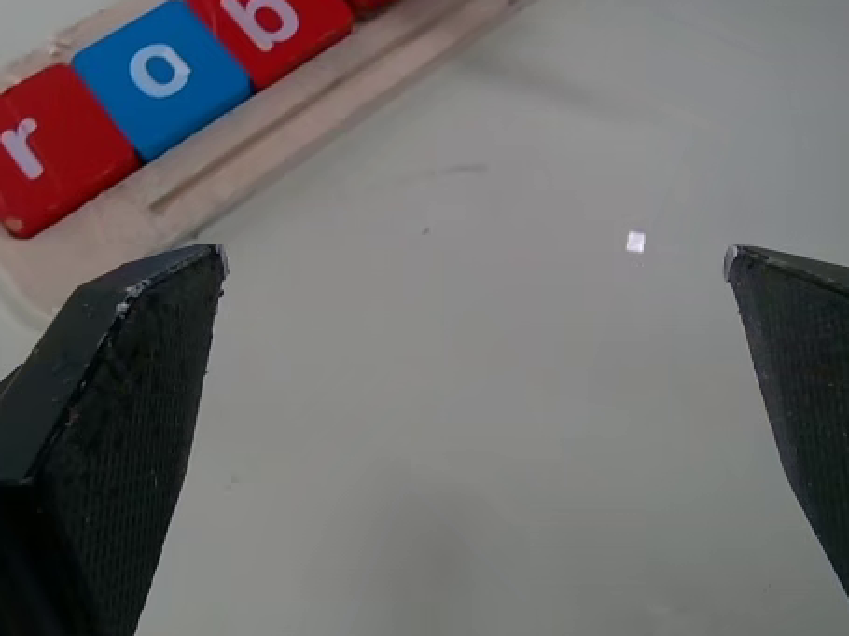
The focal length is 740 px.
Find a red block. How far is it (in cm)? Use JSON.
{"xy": [40, 148], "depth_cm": 15.5}
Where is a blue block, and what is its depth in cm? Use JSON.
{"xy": [159, 73], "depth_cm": 16.4}
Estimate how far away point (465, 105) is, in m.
0.181
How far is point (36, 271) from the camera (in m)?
0.150
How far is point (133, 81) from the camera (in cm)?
16.3
